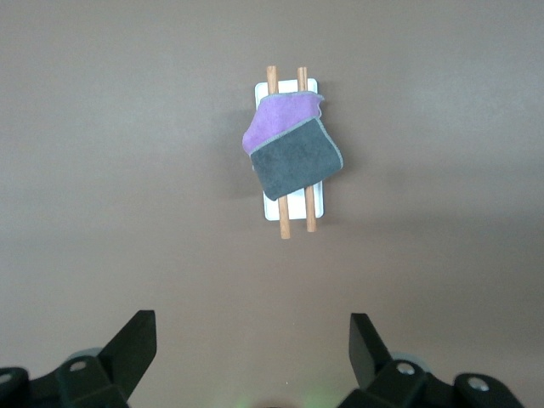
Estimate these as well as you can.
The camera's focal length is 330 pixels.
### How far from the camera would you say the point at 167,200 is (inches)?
24.3 inches from the camera.

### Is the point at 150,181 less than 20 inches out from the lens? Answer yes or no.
no

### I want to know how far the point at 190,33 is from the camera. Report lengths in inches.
Somewhere near 21.9 inches.

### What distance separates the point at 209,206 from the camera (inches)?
The point at 209,206 sits about 24.2 inches away.

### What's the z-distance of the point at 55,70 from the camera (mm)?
581 millimeters from the camera.

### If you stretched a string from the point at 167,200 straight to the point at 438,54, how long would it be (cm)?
The distance is about 53.3 centimeters.

